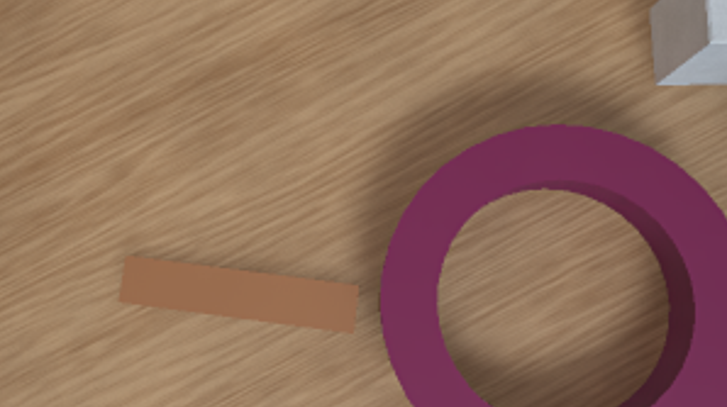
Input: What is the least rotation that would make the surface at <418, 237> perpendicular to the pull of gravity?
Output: approx. 0°
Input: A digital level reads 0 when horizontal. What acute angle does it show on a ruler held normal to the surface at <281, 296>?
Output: approx. 90°
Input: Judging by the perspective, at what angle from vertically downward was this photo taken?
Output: approx. 6°
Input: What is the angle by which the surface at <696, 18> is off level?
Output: approx. 89°
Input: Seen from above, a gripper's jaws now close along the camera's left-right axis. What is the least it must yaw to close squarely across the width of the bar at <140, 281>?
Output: approx. 81°
